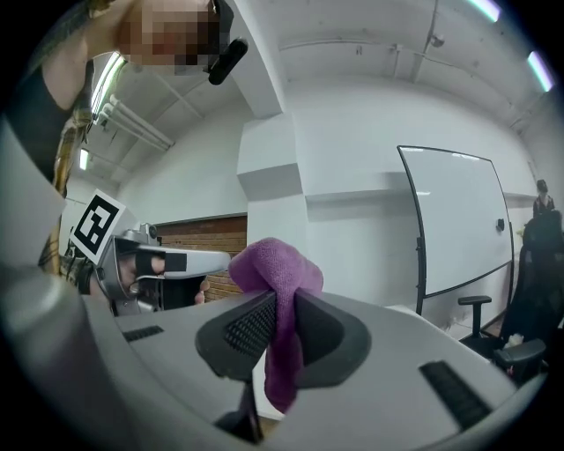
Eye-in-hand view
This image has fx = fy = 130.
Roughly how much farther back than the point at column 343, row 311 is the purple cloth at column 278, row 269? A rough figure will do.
About 4 cm further away.
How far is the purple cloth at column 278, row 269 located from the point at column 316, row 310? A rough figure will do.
Looks like 4 cm.
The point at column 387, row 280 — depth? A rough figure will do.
Its depth is about 76 cm.
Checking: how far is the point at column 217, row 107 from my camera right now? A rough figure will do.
Roughly 147 cm.
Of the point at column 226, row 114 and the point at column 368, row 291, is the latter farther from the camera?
no
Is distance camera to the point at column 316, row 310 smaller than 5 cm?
no
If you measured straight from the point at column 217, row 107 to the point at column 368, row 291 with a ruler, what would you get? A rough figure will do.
roughly 279 cm
